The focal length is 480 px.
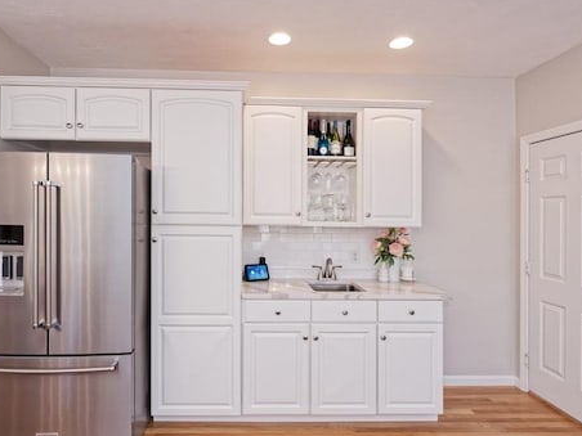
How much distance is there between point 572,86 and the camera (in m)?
3.57

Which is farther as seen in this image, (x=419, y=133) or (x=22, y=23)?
(x=419, y=133)

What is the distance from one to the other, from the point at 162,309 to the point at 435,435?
1954 millimetres

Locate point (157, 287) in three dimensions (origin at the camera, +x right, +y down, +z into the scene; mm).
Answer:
(-876, 457, 3072)

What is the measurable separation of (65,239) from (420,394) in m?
2.47

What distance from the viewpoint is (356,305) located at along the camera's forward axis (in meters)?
3.23

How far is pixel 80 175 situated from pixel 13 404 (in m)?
1.34

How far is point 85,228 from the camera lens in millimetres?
2621

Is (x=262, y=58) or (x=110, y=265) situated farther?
(x=262, y=58)

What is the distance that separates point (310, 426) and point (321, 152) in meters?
1.96

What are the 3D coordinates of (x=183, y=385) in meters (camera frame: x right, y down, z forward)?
(-0.71, 1.11, 3.09)

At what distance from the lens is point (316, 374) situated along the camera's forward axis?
318 cm

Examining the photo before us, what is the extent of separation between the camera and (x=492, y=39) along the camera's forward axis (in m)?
3.39

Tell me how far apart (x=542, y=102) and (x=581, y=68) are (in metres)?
0.41

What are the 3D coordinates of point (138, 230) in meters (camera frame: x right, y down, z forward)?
(-0.94, 0.08, 2.88)

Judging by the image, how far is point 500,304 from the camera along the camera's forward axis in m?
4.15

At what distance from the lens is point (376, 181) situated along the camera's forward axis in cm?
361

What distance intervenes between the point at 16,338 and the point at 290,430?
180 cm

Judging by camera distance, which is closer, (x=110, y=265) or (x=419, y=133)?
(x=110, y=265)

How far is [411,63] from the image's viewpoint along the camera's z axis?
3.84m

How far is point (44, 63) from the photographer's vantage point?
3.64 m
